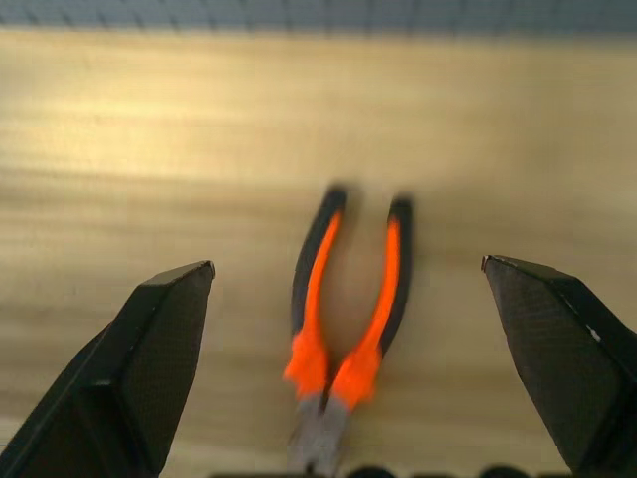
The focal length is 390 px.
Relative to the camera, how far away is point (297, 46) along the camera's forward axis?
8.25 inches

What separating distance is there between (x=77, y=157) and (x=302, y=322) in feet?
0.479

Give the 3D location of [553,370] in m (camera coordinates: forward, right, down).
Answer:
(0.074, 0.046, 0.025)

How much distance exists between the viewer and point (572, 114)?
194mm

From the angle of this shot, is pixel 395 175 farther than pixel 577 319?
Yes

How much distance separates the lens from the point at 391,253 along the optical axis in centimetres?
17.2

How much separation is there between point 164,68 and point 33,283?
0.425 feet

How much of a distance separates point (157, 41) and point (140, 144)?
0.204 ft

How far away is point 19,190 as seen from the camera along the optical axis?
7.85 inches

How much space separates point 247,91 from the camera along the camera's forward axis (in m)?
0.206

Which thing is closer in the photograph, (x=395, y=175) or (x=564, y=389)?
(x=564, y=389)

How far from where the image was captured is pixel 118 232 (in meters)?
0.192

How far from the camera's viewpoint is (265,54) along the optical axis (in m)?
0.210

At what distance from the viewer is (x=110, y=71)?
8.37 inches

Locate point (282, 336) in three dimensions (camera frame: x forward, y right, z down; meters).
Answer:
(0.176, -0.014, 0.044)

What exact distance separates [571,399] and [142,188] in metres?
0.191

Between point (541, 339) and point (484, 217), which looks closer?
point (541, 339)

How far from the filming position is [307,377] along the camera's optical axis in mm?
158

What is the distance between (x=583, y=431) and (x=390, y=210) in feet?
0.405

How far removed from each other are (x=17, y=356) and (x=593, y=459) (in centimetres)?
22.1

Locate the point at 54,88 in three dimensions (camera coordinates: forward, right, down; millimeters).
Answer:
(212, -141, -82)
